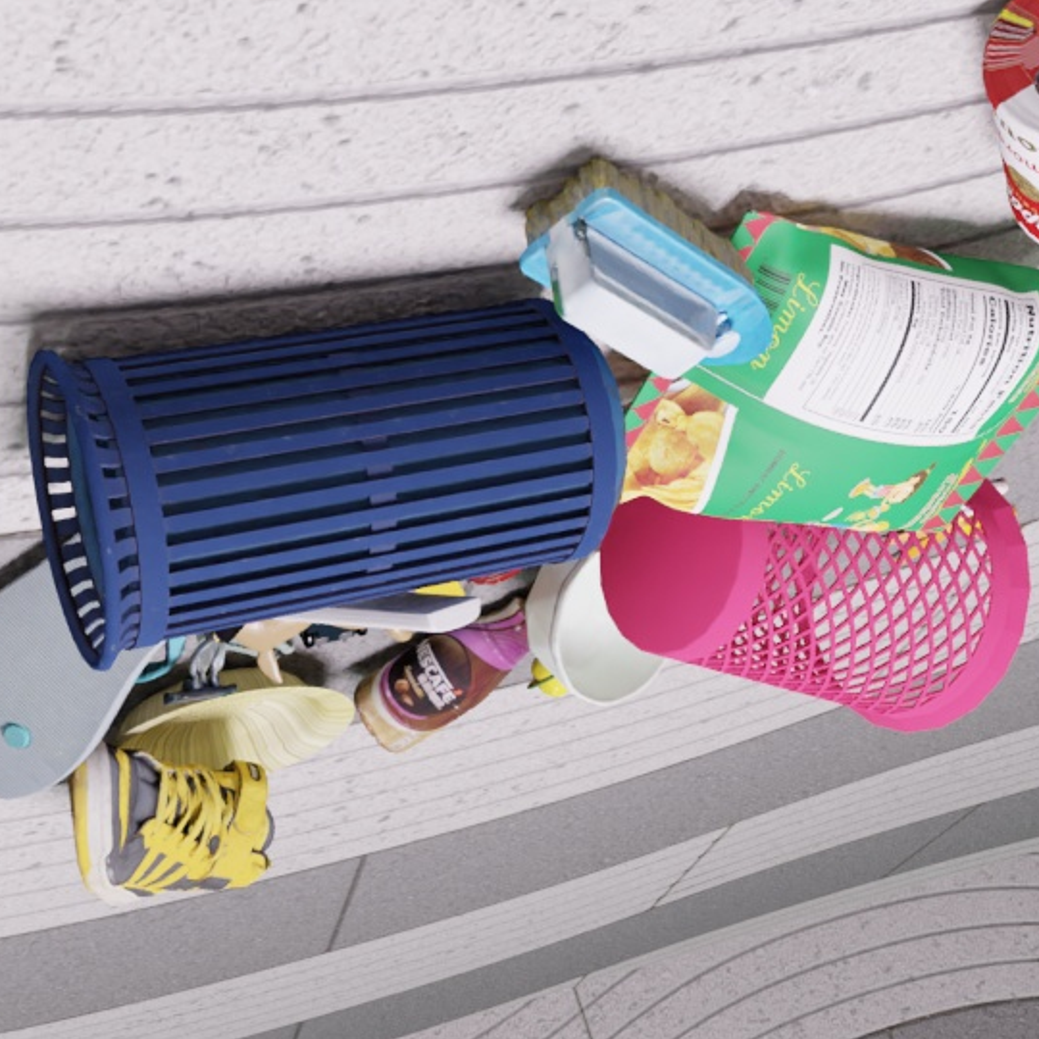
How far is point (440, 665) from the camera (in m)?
1.188
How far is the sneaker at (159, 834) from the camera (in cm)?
114.8
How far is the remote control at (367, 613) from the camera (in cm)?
85.2
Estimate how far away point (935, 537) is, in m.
1.341
